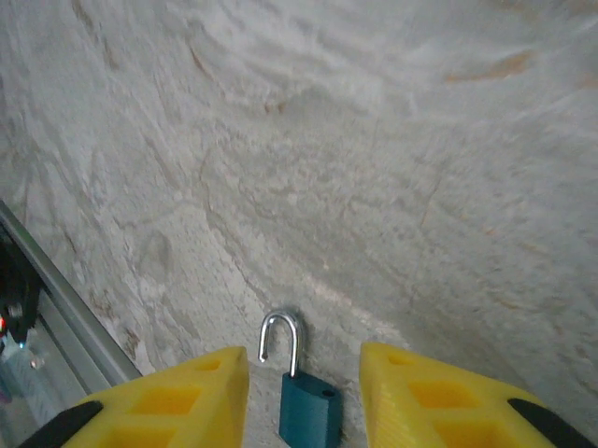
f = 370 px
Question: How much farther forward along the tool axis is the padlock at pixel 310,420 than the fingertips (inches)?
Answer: Something like 0.6 inches.

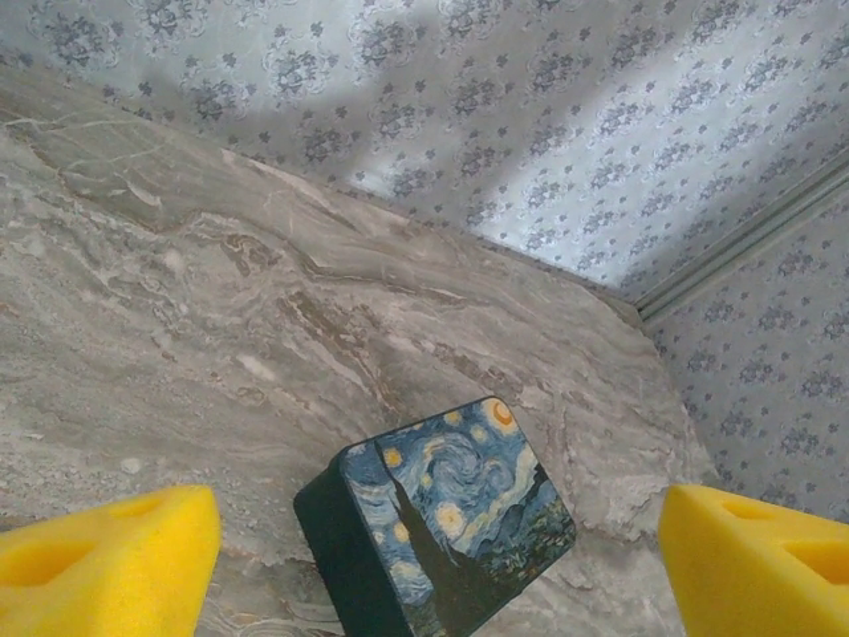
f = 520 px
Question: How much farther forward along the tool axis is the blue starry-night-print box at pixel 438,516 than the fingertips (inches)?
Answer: Something like 6.9 inches.

